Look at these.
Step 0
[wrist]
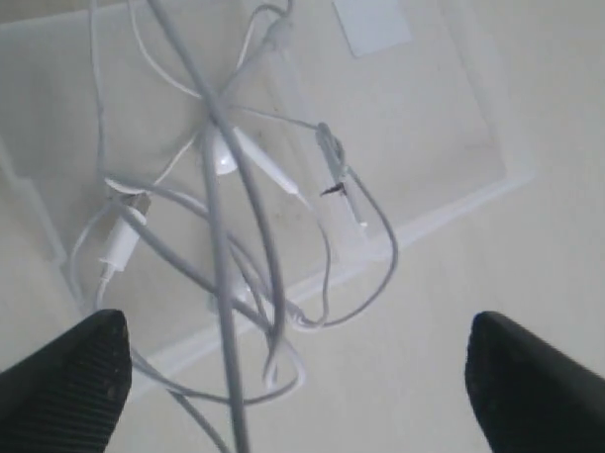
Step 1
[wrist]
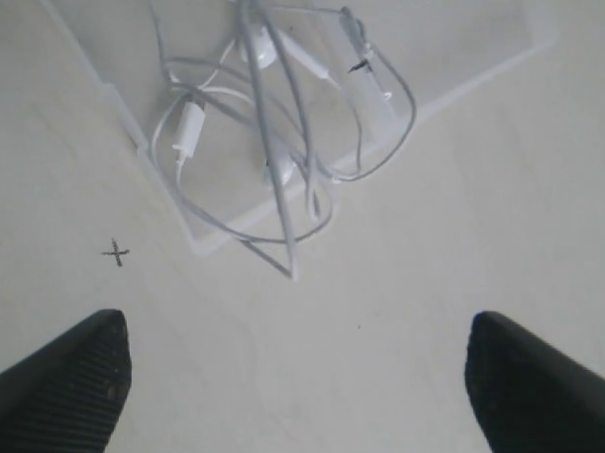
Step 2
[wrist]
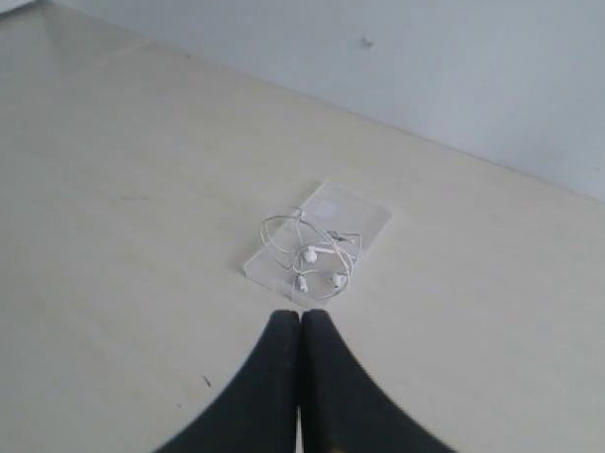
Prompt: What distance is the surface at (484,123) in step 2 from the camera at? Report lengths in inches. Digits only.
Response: 26.2

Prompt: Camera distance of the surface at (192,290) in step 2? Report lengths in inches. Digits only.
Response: 22.2

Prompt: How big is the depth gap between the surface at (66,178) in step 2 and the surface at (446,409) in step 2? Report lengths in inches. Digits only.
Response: 10.2

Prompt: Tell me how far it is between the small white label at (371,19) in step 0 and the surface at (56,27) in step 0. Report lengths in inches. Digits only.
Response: 4.8

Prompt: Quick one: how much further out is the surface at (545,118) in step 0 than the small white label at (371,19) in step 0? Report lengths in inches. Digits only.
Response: 1.4

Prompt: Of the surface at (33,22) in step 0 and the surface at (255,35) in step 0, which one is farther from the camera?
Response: surface at (255,35) in step 0

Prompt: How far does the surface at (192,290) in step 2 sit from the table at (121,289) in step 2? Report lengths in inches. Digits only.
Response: 3.3

